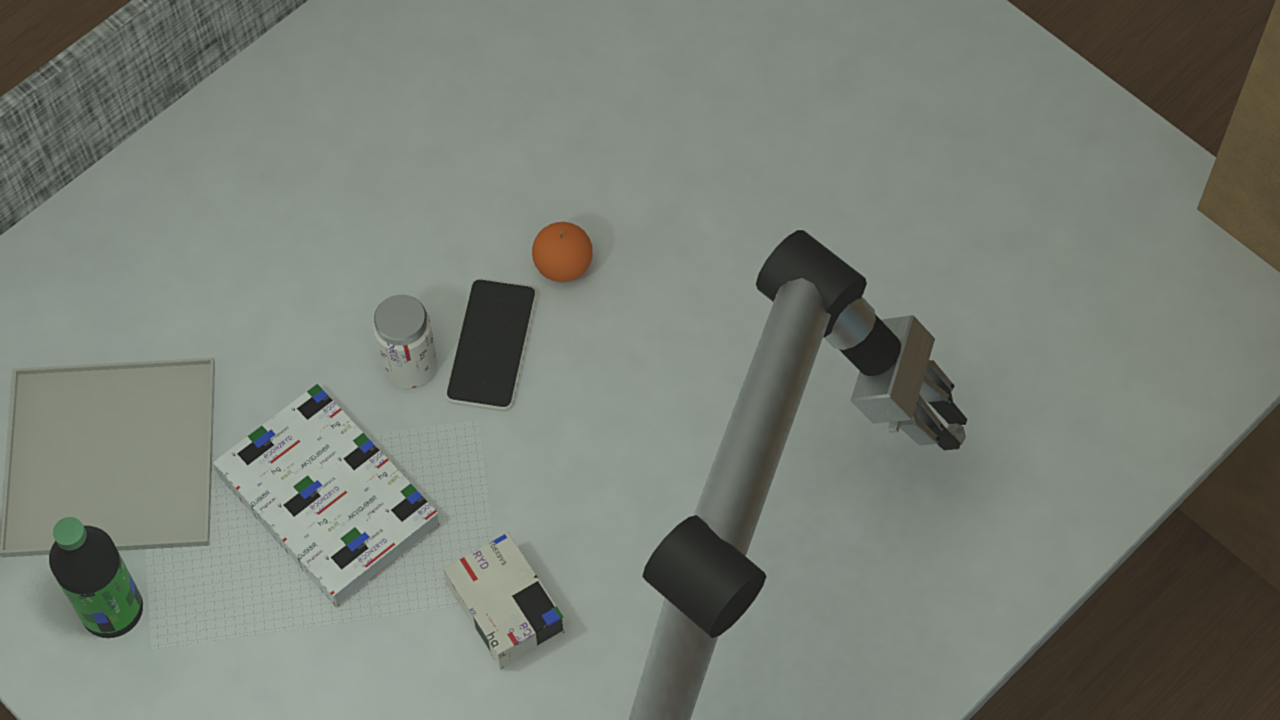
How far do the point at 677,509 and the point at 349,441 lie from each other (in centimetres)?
35.9

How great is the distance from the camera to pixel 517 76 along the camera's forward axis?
9.095 feet

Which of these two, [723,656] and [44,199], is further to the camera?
[44,199]

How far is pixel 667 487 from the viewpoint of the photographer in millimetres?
2520

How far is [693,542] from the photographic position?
6.293 feet

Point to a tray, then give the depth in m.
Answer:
(110, 454), 2.541 m

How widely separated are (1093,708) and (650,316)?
2.906 ft

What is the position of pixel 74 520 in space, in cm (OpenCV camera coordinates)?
(-55.1, 15.7, 228.7)

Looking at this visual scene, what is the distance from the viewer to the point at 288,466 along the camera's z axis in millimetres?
2498

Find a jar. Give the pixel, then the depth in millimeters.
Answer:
(405,341), 2484 millimeters

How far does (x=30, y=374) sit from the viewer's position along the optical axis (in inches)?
101.91

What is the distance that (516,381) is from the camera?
8.441 feet

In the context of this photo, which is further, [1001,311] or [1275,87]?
[1001,311]

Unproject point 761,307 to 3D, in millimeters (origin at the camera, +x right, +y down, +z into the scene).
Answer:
(136, -59, 2622)

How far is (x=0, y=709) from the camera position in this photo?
121.08 inches

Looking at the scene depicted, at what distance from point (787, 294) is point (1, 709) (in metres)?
1.451

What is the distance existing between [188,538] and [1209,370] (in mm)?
1124

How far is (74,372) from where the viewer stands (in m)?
2.589
